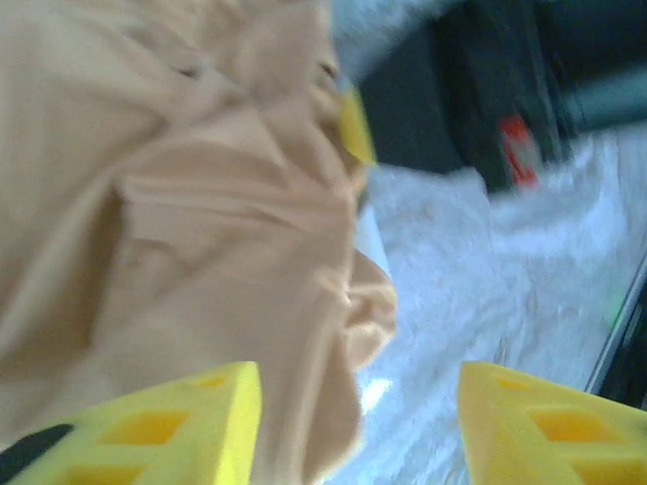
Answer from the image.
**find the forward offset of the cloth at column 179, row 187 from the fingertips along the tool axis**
Approximately 9.6 centimeters.

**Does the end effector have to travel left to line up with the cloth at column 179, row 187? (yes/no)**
Yes.

